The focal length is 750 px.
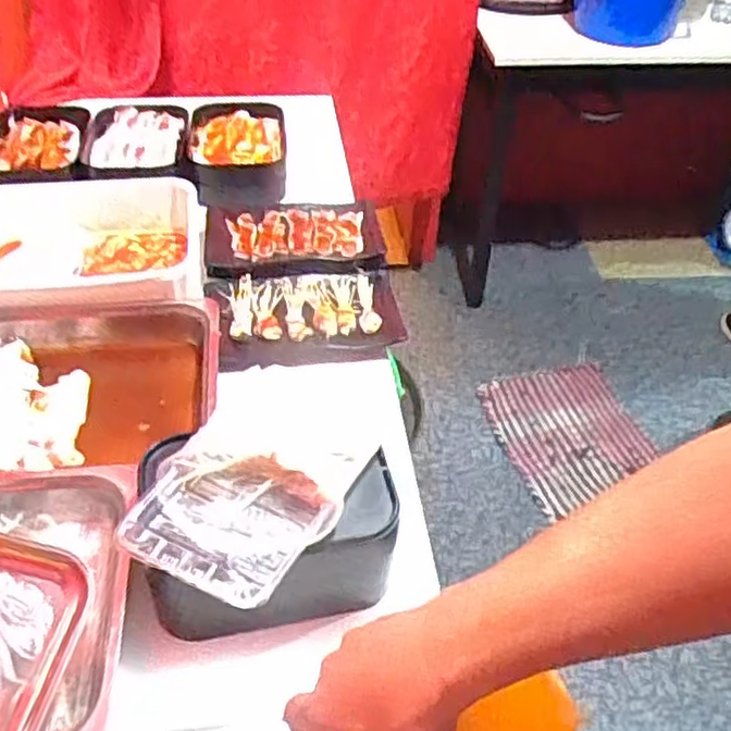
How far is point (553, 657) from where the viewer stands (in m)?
0.38

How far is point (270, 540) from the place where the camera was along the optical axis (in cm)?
60.7

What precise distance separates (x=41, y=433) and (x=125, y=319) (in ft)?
0.59

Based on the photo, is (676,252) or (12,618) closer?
(12,618)

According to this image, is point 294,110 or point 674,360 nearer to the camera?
point 294,110

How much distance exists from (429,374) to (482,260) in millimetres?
622

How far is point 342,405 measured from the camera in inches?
36.22

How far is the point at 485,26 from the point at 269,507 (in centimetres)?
166.7

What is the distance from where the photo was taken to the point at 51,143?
1268 millimetres

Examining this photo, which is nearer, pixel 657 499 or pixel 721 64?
pixel 657 499

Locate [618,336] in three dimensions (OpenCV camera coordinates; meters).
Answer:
(0.756, -0.086, 2.252)

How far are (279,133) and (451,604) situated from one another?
105.4 centimetres

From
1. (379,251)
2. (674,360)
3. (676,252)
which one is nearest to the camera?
(379,251)

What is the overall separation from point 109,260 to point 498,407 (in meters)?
1.18

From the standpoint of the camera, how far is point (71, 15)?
5.262 feet

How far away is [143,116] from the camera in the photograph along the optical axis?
1.36 m

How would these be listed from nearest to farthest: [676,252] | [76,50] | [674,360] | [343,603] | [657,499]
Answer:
[657,499]
[343,603]
[76,50]
[674,360]
[676,252]

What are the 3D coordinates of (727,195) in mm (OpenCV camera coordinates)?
(1185, -558, 2469)

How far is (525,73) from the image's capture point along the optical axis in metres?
1.92

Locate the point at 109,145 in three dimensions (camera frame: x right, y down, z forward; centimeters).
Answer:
(-43.5, -37.4, 127.8)

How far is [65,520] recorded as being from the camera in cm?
74.2

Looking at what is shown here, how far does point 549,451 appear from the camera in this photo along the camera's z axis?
1.89 metres

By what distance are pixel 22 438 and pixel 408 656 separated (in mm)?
580
